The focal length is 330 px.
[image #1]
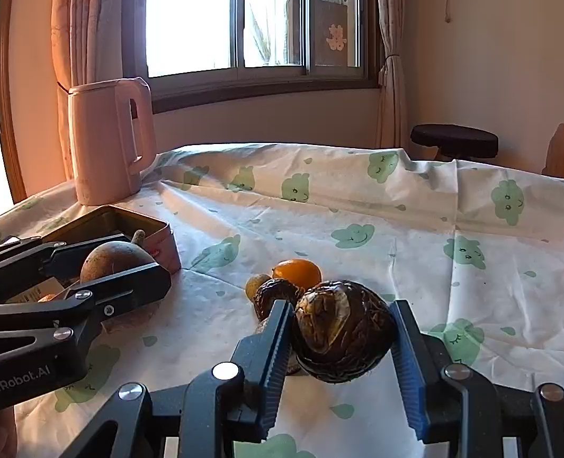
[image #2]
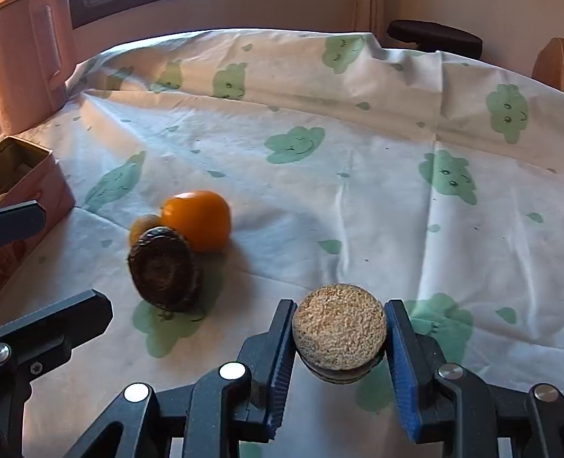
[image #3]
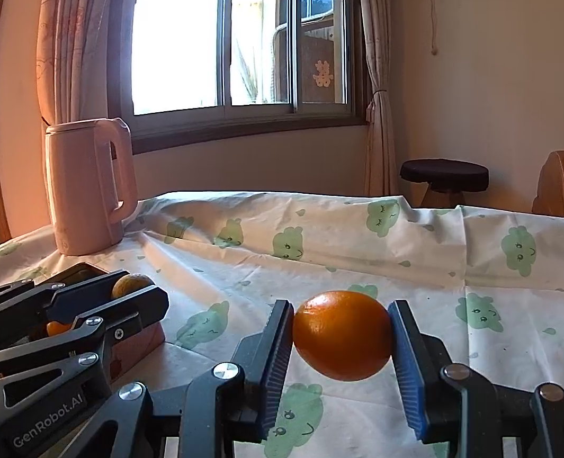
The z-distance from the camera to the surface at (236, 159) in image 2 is 0.8 feet.
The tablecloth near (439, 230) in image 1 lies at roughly 1.1 feet from the camera.
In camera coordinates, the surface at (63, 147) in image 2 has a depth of 1.0 feet.
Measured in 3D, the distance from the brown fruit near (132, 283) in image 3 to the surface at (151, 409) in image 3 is 0.3 feet.
